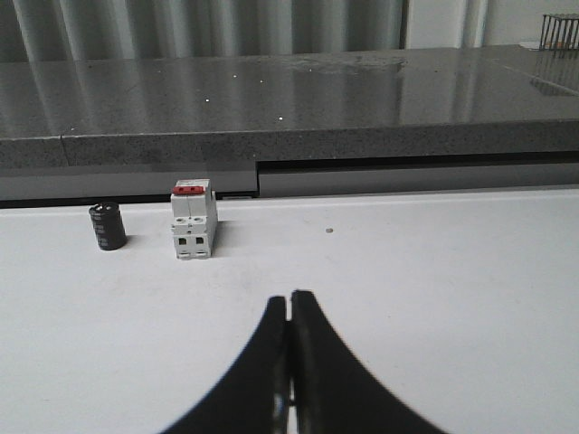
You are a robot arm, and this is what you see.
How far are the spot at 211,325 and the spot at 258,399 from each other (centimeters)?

32.2 centimeters

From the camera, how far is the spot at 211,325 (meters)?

0.377 meters

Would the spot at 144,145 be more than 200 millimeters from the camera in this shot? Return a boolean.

true

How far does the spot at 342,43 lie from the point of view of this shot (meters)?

1.021 meters

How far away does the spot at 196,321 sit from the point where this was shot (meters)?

0.382 meters

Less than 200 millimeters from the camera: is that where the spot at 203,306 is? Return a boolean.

false

